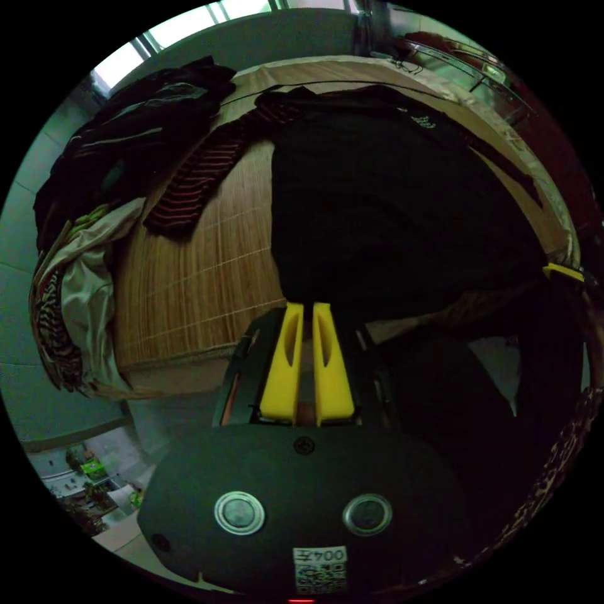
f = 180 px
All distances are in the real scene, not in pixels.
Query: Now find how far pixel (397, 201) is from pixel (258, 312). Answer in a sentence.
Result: The vector from pixel (258, 312) to pixel (397, 201) has a length of 0.269 meters.
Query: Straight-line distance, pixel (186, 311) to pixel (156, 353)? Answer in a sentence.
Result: Pixel (186, 311) and pixel (156, 353) are 0.104 meters apart.
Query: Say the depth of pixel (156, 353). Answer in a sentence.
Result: The depth at pixel (156, 353) is 0.241 meters.
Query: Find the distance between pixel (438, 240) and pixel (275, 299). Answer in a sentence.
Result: The real-world distance between pixel (438, 240) and pixel (275, 299) is approximately 0.259 meters.
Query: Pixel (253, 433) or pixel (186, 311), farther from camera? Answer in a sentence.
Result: Seen from the camera, of pixel (253, 433) and pixel (186, 311) the further one is pixel (186, 311).
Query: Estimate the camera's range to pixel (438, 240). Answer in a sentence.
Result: From the viewpoint of this photo, pixel (438, 240) is 0.210 meters away.
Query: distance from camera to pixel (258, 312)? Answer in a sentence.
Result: From the viewpoint of this photo, pixel (258, 312) is 0.229 meters away.
